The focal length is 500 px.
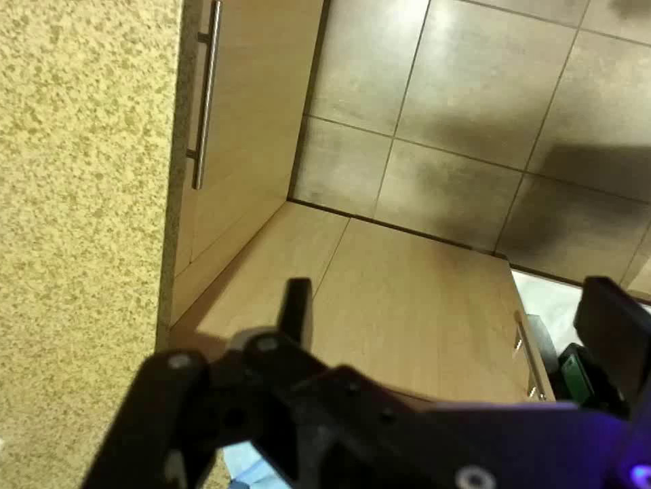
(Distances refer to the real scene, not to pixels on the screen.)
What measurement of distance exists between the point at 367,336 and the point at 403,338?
0.06 m

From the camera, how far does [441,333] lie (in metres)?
0.86

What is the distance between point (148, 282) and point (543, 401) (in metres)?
0.59

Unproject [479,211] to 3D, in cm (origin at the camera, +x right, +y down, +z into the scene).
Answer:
(41.7, -8.9, 132.8)

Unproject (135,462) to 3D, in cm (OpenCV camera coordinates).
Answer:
(-3.1, 3.5, 8.3)

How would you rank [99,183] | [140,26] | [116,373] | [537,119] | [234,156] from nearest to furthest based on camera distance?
[140,26] → [99,183] → [116,373] → [234,156] → [537,119]

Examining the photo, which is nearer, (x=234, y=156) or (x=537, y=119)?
(x=234, y=156)

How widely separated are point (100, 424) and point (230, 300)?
0.26 meters

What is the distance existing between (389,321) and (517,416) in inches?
30.84

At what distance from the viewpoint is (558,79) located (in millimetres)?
1176

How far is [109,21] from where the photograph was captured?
1.520 feet

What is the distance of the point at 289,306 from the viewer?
0.14 metres

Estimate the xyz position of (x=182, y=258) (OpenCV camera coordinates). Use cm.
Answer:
(-19.6, 1.9, 69.5)

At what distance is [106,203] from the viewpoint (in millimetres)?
536

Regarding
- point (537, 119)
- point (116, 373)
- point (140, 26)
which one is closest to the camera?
point (140, 26)

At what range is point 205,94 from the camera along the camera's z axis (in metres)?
0.55

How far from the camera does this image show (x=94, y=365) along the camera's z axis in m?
0.63

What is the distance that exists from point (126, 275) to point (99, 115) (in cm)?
17.4

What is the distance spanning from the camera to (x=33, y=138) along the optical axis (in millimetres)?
522

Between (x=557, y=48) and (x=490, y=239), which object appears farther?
(x=490, y=239)

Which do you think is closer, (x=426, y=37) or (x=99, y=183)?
(x=99, y=183)

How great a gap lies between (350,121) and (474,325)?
65.4 cm

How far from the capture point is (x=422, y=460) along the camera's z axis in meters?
0.07
